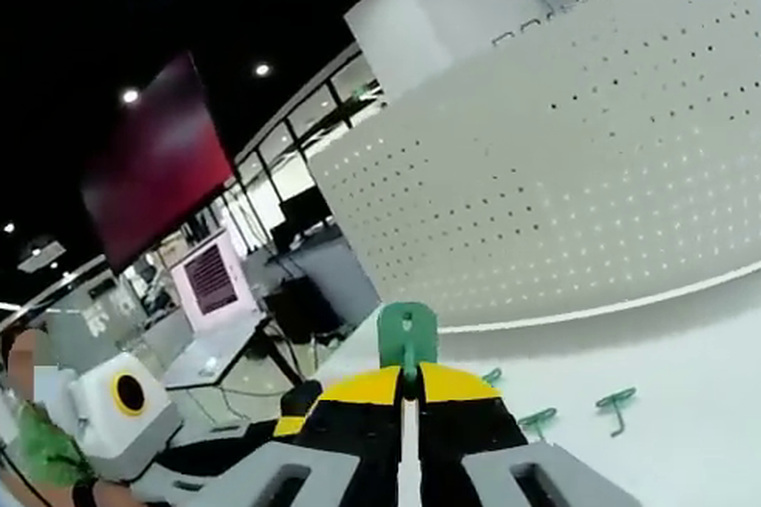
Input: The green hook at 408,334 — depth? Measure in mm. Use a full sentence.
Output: In camera coordinates, the green hook at 408,334 has a depth of 131 millimetres.
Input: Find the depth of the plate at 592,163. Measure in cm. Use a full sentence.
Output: From the lens, the plate at 592,163 is about 33 centimetres away.
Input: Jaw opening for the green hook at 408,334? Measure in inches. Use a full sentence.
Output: The true width of the green hook at 408,334 is 1 inch.
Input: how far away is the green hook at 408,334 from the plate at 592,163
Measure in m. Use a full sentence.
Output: Between the plate at 592,163 and the green hook at 408,334, the distance is 0.30 metres.
